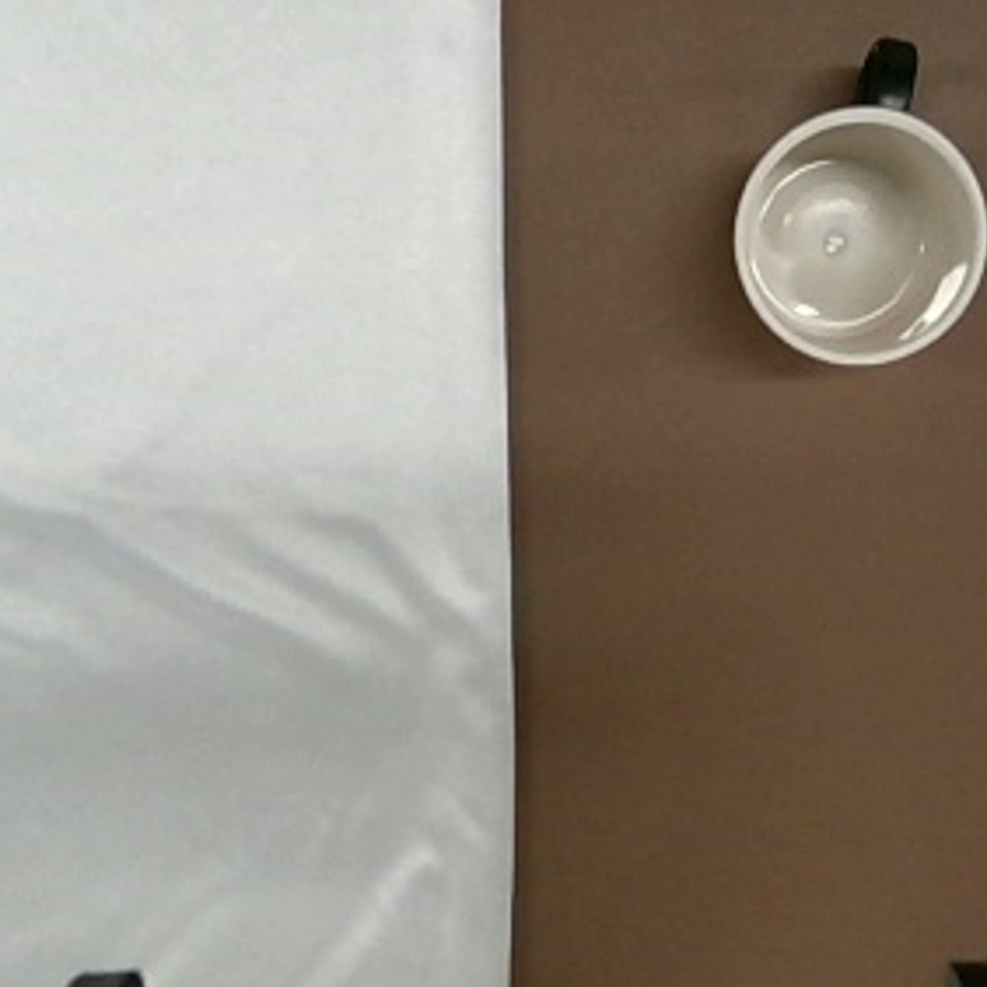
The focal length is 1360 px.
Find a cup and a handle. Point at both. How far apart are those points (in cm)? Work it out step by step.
Cup: pixel (862, 229), depth ≈ 58.7 cm
Handle: pixel (887, 78), depth ≈ 55.2 cm
Offset across the image ≈ 5.5 cm
Depth offset = 58.7 − 55.2 = 3.5 cm
Total distance = √(offset across the image² + depth offset²) = √(5.5² + 3.5²) = 6.5 cm
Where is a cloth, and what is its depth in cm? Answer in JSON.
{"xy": [15, 428], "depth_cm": 61.3}
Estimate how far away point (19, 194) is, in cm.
59.6
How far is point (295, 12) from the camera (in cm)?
58.1
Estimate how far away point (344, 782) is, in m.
0.635
